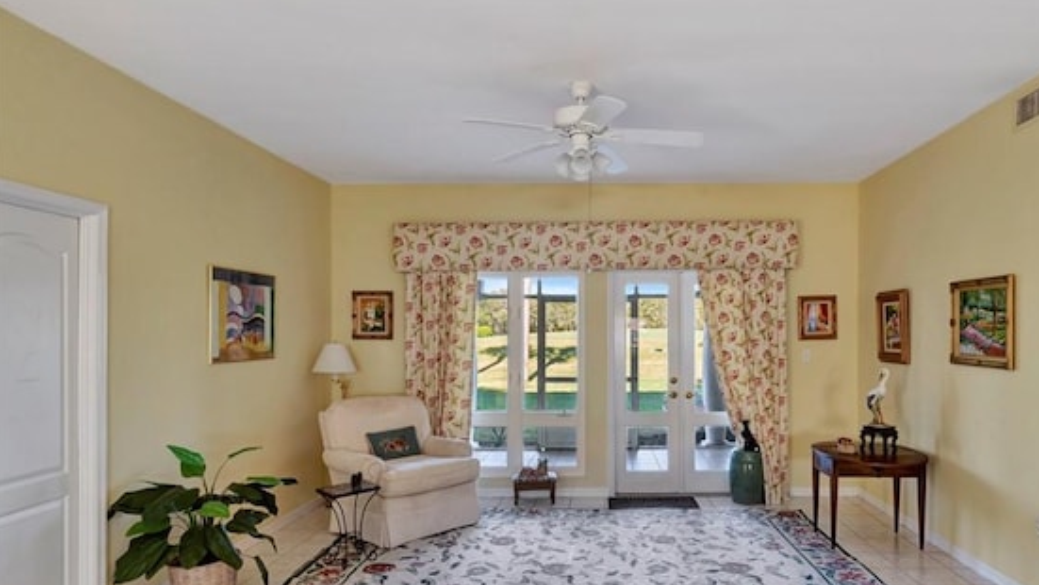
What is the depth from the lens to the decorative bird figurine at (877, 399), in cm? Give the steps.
Opposite edges: (881, 368), (876, 424)
Real span across the line of sight ~ 39.0 cm
Apparent span = sqrt((881 - 876)**2 + (424 - 368)**2) = 56 px
Focal length ~ 620 px
Depth = focal length * real span / apparent span = 620 * 39.0 / 56 = 431.8 cm
